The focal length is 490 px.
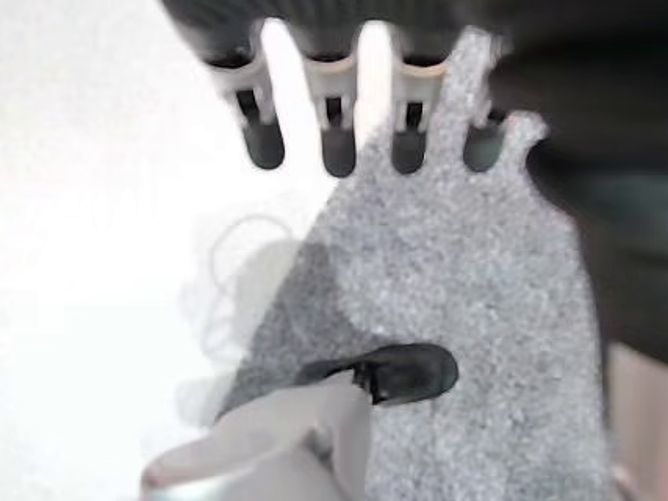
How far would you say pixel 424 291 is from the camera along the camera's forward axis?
59.1 cm

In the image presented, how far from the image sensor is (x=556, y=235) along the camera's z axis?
59.5cm

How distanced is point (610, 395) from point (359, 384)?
0.47 m

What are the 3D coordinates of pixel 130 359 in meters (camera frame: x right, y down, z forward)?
(-0.244, 0.132, 0.611)

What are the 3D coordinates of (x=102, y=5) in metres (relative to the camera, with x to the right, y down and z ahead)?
(-0.295, -0.313, 0.682)

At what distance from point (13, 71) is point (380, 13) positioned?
29.53 inches

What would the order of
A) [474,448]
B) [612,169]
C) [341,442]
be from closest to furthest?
[612,169] < [341,442] < [474,448]

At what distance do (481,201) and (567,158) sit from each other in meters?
0.57

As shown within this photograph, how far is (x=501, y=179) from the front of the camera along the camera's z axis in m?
0.61

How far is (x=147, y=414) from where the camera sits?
1.970 ft

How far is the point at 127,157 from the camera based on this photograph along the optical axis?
0.65 metres

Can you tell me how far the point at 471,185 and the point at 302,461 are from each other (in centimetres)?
44.3

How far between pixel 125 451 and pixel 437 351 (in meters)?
0.39

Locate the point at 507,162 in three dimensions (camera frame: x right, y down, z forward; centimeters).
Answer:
(21.9, -11.1, 61.1)

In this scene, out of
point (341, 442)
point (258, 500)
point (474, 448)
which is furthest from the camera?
point (474, 448)

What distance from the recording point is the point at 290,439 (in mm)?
288

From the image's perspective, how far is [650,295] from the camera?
0.07 m

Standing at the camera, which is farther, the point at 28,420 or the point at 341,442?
the point at 28,420

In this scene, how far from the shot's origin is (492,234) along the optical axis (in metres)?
0.60

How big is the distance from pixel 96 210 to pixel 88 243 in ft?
0.14

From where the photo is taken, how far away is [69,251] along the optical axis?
25.00 inches

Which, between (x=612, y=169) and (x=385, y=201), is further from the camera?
(x=385, y=201)

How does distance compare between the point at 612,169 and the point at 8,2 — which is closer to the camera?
the point at 612,169
